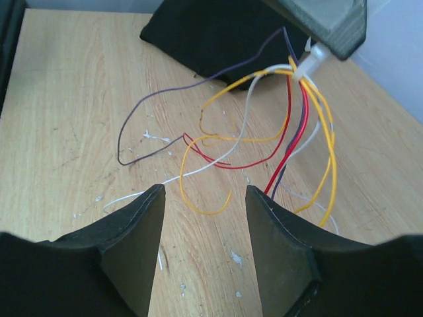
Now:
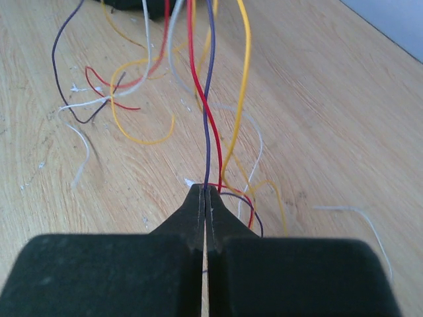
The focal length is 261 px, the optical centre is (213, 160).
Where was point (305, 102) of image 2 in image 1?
[365, 201]
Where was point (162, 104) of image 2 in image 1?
[223, 169]
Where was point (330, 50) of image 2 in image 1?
[394, 155]
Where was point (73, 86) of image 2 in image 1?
[146, 132]
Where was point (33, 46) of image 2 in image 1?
[122, 90]
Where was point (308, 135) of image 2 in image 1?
[367, 238]
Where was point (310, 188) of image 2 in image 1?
hidden
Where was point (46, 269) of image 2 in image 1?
on the gripper
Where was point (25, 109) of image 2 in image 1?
[99, 143]
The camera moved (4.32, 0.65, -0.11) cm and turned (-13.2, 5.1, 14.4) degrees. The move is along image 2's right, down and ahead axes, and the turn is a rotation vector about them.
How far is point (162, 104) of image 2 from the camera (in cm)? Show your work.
In image 1: (223, 169)
Lens distortion: small
With the camera's turn undone = (223, 169) rotated by (13.2, -5.1, -14.4) degrees = (194, 109)
Parallax in x = 194 − 162 = 32 px
Pixels from centre = 194 − 213 = -19 px
Depth = (focal length × move right − pixels from centre × move ahead) ÷ parallax = (261 × 4.32 − (-19) × (-0.11)) ÷ 32 = (1127.52 − 2.09) ÷ 32 = 1125.43 ÷ 32 = 35.2 cm
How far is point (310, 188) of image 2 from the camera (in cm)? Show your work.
In image 1: hidden, so can't triangulate
Depth ≈ 30.9 cm
